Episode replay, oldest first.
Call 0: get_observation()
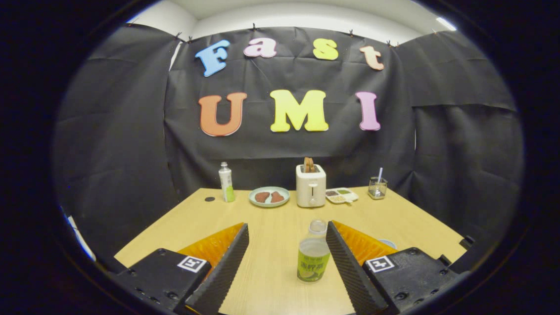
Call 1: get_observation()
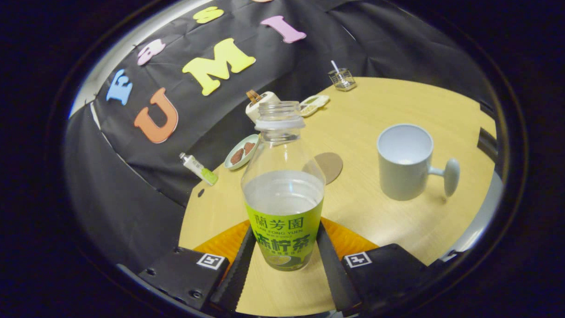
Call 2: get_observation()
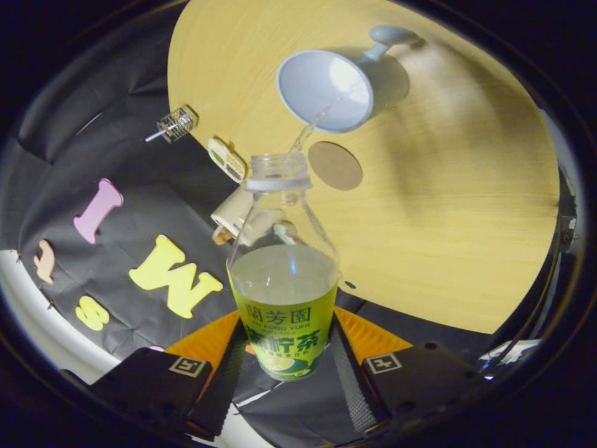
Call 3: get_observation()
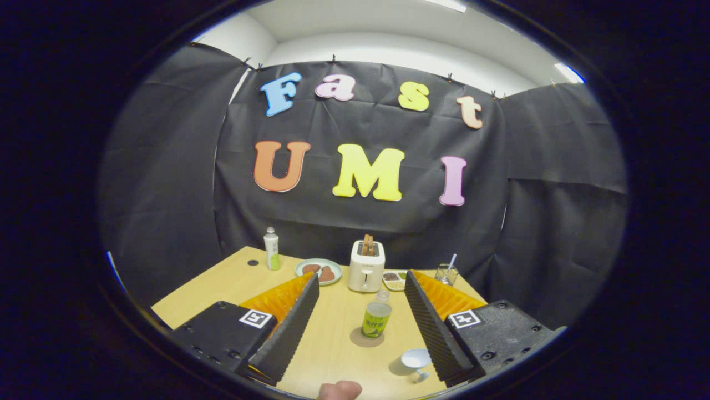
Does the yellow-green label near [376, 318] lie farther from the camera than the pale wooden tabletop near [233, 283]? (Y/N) N
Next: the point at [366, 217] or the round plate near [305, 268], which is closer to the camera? the round plate near [305, 268]
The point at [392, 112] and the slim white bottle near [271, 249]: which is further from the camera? the point at [392, 112]
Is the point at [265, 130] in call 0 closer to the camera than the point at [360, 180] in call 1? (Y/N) N
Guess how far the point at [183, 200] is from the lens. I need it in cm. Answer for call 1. 82.2 centimetres
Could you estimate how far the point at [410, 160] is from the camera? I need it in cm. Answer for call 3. 84.8 centimetres
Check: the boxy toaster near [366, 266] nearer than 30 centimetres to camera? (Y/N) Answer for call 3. N
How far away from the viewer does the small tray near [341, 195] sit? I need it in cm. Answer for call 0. 70.7 centimetres
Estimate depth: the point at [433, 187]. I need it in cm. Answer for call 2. 21.0 centimetres
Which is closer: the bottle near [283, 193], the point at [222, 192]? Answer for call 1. the bottle near [283, 193]
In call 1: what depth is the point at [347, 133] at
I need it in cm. 35.8 centimetres
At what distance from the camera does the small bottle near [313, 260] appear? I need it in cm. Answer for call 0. 20.4 centimetres
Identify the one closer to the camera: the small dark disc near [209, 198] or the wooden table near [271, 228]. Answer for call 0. the wooden table
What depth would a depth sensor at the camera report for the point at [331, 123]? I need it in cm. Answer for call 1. 44.0 centimetres
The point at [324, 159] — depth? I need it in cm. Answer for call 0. 89.7 centimetres
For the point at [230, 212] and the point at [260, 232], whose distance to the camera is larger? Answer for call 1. the point at [230, 212]
